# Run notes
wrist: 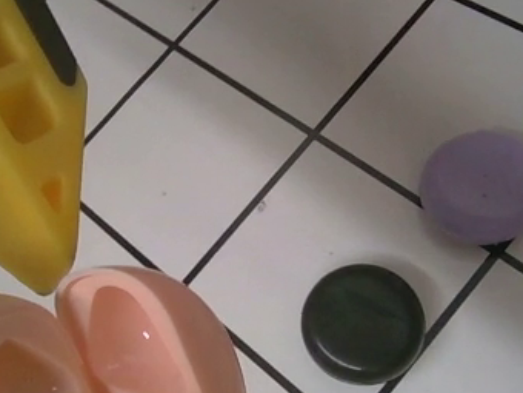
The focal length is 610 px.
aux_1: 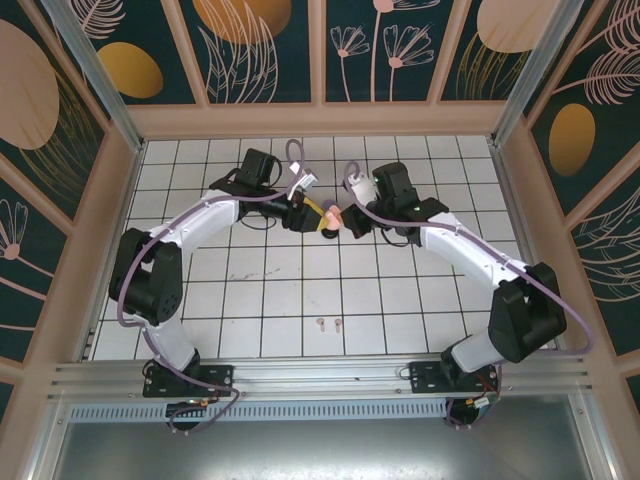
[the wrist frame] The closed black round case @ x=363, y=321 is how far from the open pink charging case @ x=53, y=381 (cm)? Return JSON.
{"estimate_cm": 17.8}

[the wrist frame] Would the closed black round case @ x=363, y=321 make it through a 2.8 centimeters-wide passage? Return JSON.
{"estimate": false}

